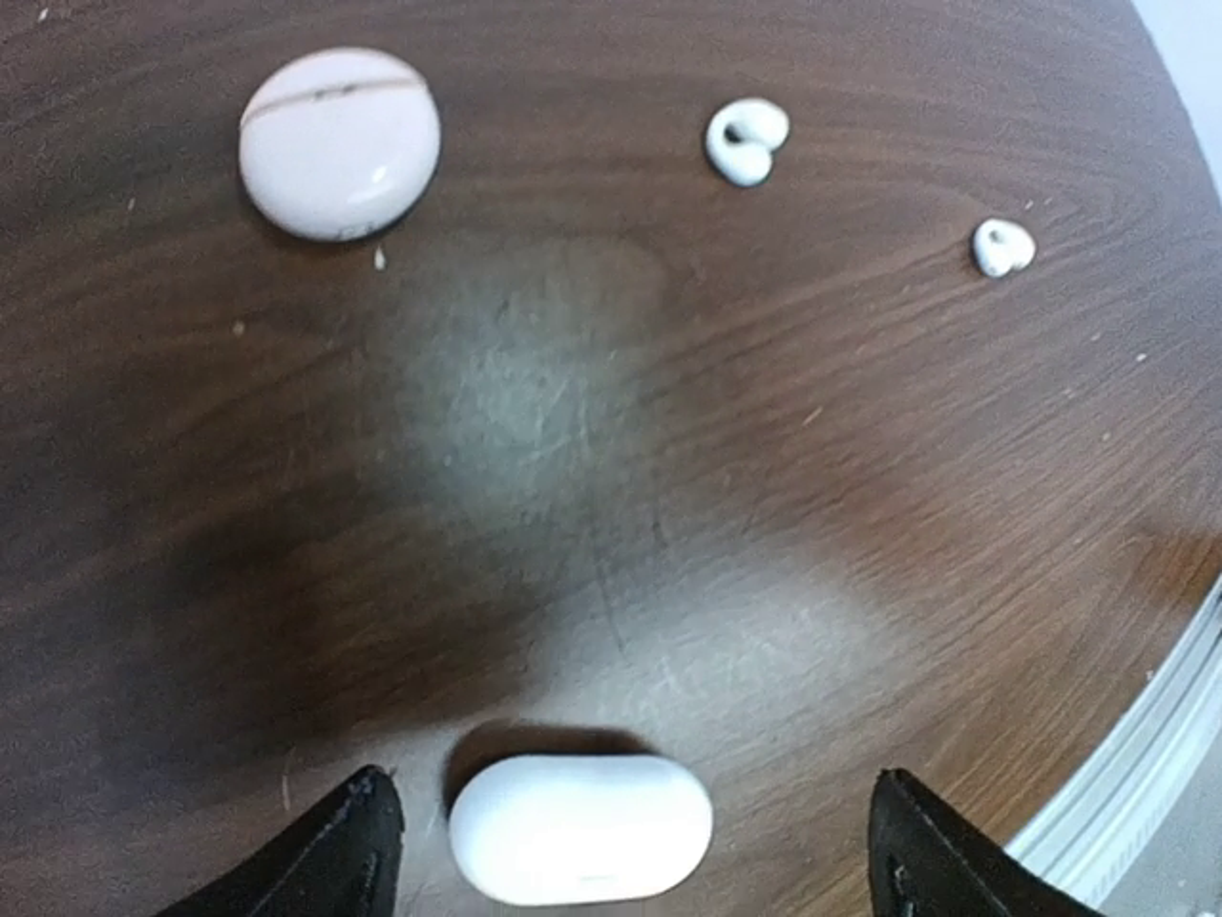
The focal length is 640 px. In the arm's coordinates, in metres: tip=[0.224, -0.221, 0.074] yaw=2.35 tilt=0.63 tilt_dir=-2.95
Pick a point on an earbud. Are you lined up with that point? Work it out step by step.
Earbud: at (749, 128)
Going straight down, the gripper lands at: (538, 709)
Gap right in the picture ≈ 0.058 m
Gap up in the picture ≈ 0.167 m
Picture right, in the arm's axes = (cos(yaw), sin(yaw)) = (cos(2.35), sin(2.35)) = (-0.703, 0.711)
Picture up, in the arm's axes = (-sin(yaw), cos(yaw)) = (-0.711, -0.703)
Move = gap right × picture right + gap up × picture up = 0.058 × (-0.703, 0.711) + 0.167 × (-0.711, -0.703) = (-0.160, -0.076) m
Goal = tip + move = (0.224, -0.221) + (-0.160, -0.076) = (0.064, -0.297) m
Length of the move = √((-0.160)² + (-0.076)²) = 0.177 m
Lined up (within 0.02 m)? 0.177 ≥ 0.02, so no
